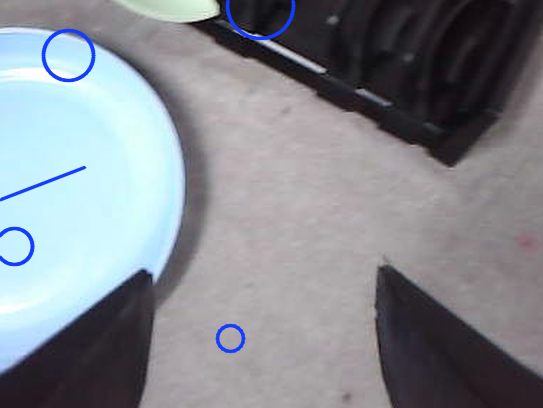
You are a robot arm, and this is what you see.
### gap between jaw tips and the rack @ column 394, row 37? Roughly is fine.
0.30 m

